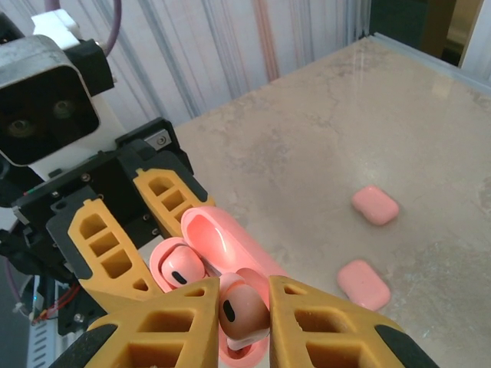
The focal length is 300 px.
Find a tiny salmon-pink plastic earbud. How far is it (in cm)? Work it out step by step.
Pixel: (182, 267)
Edge pixels: (167, 280), (197, 256)
Apparent size = √((197 − 167)² + (280 − 256)²) = 38 px
Physical size ≈ 1.5 cm
Depth = focal length × physical size ÷ apparent size = 300 × 1.5 ÷ 38 = 11.8 cm
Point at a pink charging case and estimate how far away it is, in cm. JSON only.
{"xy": [225, 247], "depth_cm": 11.6}
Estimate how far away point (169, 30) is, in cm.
61.8
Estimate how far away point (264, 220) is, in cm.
47.1
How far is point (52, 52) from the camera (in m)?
0.12
